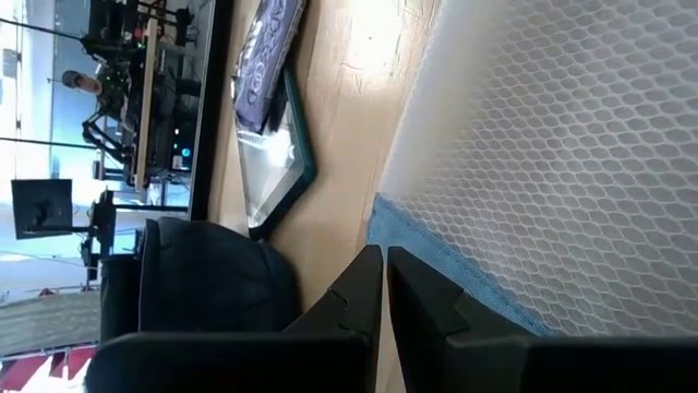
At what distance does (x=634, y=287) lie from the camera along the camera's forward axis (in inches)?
3.31

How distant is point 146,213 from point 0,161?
1183mm

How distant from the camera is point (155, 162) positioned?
9.722 feet

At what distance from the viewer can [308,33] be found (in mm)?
234

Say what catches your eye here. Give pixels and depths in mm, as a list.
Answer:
- person [75,81]: 2989 mm

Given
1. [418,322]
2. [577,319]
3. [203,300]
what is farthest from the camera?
[203,300]

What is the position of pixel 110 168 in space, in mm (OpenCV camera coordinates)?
(-2191, -279, 3178)

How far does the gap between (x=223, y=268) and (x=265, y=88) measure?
0.124 m

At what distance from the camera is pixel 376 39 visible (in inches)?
6.79

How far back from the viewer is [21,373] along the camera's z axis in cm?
279.4

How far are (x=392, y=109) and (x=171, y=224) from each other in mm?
189

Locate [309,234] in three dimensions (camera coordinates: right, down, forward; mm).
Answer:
(-27, 22, 221)

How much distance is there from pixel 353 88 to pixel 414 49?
0.149 ft

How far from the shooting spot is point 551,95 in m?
0.105

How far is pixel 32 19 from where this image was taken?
2.853m

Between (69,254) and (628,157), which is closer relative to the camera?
(628,157)

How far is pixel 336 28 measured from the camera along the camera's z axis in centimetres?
20.5

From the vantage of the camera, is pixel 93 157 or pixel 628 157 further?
pixel 93 157
